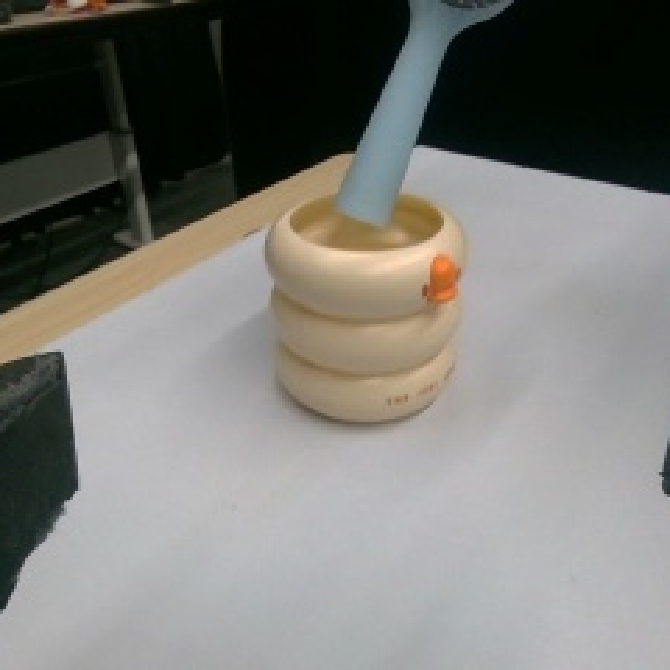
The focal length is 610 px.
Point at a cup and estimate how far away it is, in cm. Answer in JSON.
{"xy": [367, 291], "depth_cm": 27.7}
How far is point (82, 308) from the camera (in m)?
0.474
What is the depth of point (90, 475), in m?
0.304
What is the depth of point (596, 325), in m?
0.402
